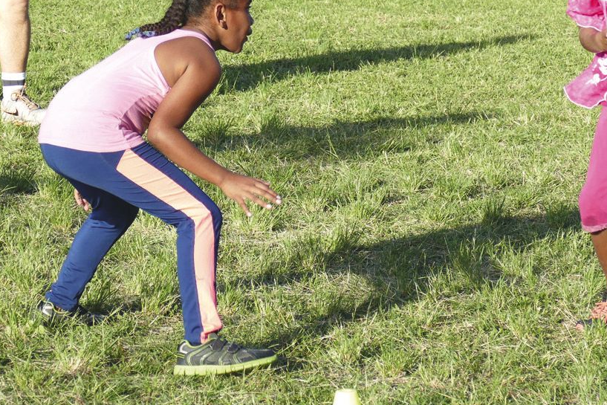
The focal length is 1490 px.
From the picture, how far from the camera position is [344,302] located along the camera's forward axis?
205 inches

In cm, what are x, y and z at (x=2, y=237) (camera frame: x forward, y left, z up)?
(571, 116, -13)

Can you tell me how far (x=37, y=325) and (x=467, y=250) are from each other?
5.86ft

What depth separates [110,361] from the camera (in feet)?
15.0

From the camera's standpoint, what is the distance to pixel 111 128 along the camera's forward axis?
4.49 meters

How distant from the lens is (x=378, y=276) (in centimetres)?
551

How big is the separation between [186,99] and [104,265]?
1.37 m

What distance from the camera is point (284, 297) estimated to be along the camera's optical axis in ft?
17.1

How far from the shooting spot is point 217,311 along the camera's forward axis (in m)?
4.44

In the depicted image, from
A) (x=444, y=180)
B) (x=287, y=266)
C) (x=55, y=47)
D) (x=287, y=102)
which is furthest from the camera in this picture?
(x=55, y=47)

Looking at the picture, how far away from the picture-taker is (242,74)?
359 inches

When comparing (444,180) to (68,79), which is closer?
(444,180)

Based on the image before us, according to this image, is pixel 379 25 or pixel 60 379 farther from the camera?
pixel 379 25

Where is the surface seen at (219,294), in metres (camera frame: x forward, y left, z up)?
(5.20, 0.29, -0.32)

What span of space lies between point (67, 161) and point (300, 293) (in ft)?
3.66

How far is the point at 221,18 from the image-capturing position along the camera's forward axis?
4.48m

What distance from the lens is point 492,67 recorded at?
31.6 ft

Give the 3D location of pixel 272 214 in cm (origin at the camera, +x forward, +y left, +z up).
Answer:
(620, 13, -5)

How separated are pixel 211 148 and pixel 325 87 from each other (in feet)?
5.67

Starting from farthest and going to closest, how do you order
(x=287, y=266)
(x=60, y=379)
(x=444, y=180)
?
(x=444, y=180) > (x=287, y=266) > (x=60, y=379)

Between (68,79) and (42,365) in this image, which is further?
(68,79)

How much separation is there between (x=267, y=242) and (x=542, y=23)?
20.9ft

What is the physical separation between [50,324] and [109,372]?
0.46 metres
